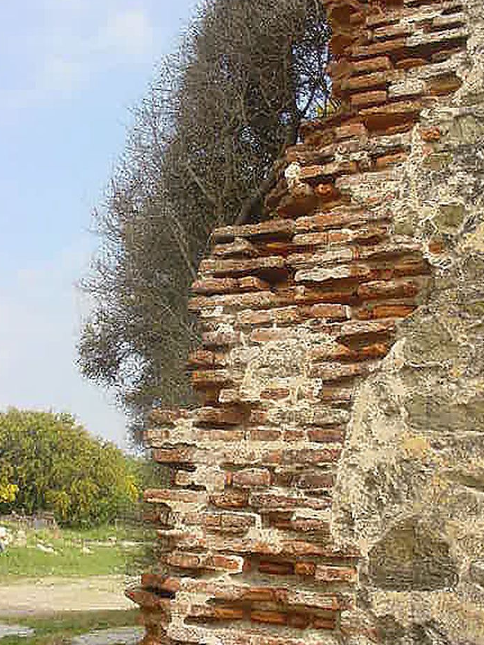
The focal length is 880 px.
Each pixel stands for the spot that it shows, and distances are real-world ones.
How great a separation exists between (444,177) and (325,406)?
98 cm

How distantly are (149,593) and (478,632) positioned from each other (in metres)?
1.26

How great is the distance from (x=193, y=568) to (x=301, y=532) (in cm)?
45

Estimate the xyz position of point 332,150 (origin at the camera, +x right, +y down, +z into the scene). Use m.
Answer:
(0.37, -0.70, 3.58)

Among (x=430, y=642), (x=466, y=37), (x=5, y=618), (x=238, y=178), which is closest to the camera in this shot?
(x=430, y=642)

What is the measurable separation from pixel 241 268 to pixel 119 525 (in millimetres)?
5717

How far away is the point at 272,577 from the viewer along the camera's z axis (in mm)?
3209

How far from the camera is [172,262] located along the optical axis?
6760mm

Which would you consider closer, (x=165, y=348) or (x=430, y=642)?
(x=430, y=642)

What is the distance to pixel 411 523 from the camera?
3048mm

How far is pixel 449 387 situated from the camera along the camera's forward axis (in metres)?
3.13

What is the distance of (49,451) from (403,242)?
30.8 metres

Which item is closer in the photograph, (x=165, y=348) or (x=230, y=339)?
(x=230, y=339)

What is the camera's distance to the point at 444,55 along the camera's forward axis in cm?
348

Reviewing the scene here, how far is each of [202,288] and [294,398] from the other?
2.12 ft

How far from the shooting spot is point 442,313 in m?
3.22

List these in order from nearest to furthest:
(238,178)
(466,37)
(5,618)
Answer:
(466,37) → (238,178) → (5,618)

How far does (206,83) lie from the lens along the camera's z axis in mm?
6313

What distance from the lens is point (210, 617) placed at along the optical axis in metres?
3.22

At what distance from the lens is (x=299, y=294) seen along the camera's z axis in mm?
3465

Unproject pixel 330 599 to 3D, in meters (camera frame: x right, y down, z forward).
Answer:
(0.31, 0.96, 3.06)

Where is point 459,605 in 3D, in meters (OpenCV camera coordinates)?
(0.73, 0.94, 2.93)

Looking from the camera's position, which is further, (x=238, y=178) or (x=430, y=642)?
(x=238, y=178)
